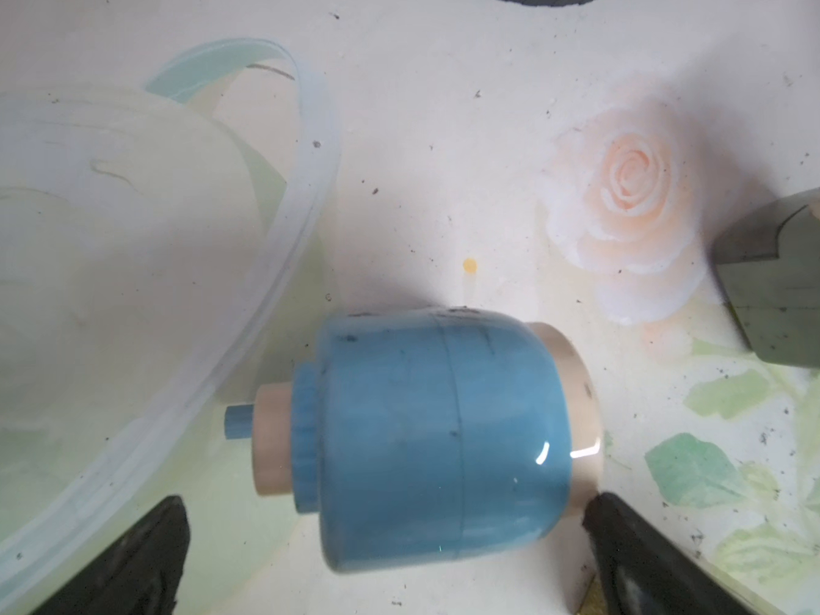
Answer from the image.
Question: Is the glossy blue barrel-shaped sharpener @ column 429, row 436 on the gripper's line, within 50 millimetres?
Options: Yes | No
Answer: Yes

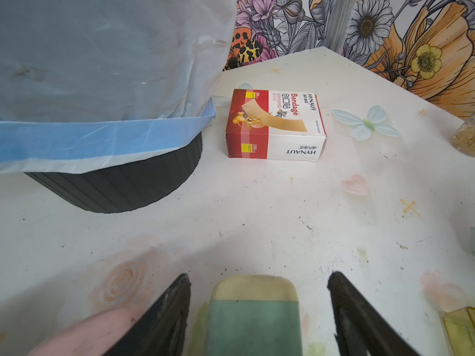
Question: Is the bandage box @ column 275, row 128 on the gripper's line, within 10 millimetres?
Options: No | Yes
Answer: No

